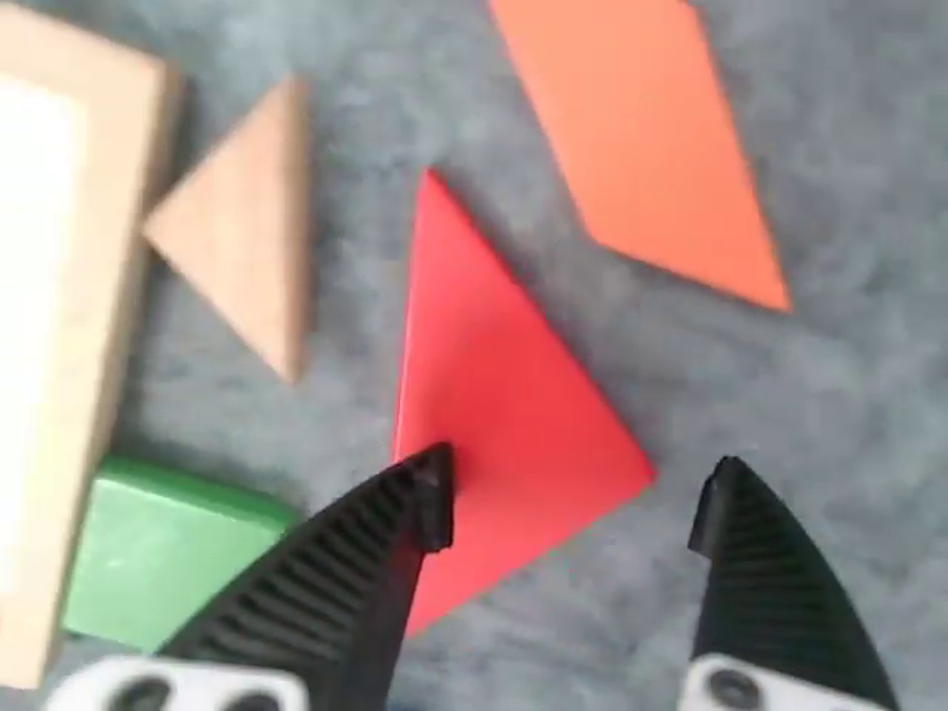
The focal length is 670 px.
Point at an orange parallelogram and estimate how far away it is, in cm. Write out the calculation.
Position in the image: (645, 141)
Edge pixels: (570, 185), (730, 116)
Apparent size = sqrt((730 - 570)^2 + (185 - 116)^2) = 174 px
Real size ≈ 2.5 cm
Distance = focal length * real size / apparent size = 670 * 2.5 / 174 = 9.6 cm
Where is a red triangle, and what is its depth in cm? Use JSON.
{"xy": [498, 402], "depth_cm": 11.7}
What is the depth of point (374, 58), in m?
0.104
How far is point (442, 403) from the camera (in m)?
0.118
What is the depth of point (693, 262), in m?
0.105
